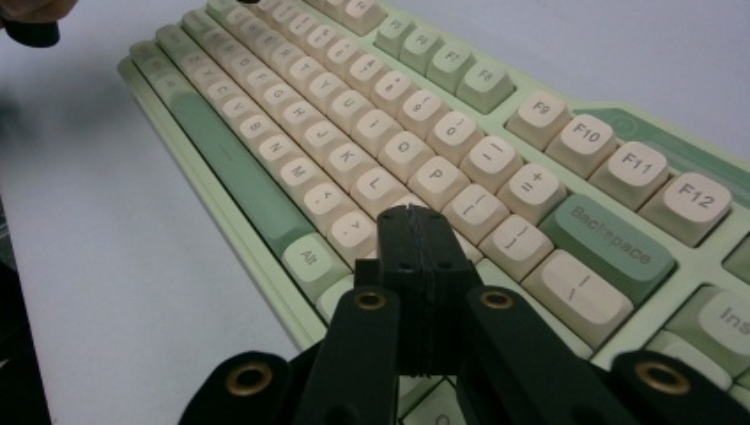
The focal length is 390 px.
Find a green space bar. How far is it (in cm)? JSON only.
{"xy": [280, 222], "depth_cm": 15.0}
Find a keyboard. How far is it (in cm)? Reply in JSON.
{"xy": [331, 114], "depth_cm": 17.7}
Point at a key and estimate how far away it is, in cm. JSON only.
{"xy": [690, 202], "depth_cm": 11.7}
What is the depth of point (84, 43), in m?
0.31
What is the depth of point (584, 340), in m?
0.11
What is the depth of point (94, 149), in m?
0.23
